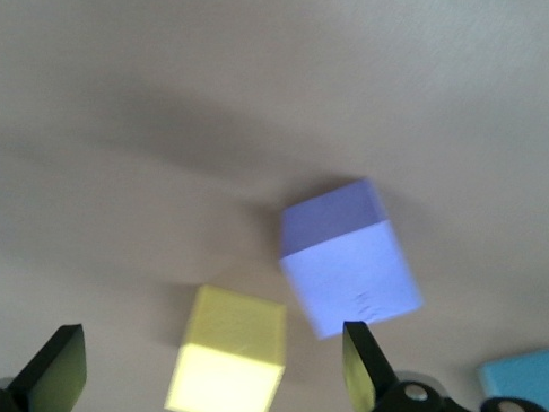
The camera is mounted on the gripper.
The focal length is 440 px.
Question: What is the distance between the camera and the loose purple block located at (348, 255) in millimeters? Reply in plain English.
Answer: The camera is 235 mm from the loose purple block located at (348, 255).

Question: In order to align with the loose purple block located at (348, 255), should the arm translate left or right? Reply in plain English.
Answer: Easy: right.

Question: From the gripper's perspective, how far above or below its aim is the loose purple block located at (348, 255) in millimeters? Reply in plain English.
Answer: Go 6 mm up.

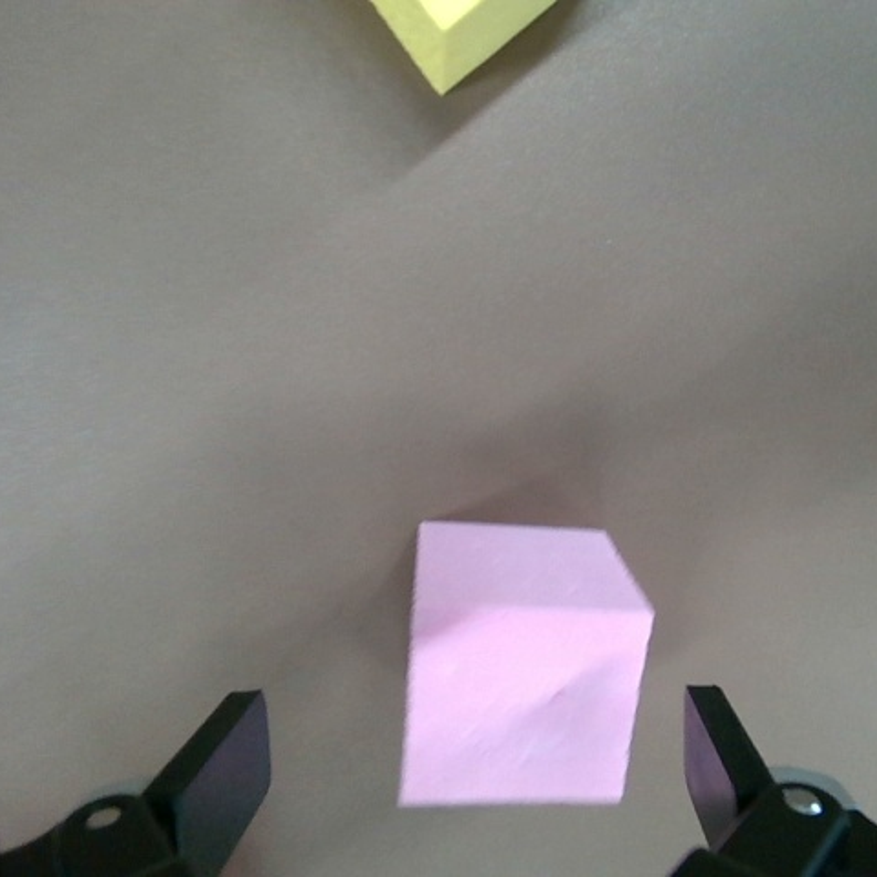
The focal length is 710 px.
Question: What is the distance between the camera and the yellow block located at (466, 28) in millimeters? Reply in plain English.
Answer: The camera is 149 mm from the yellow block located at (466, 28).

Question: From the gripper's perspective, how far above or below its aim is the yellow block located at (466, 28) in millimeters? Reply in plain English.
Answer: Go 148 mm up.

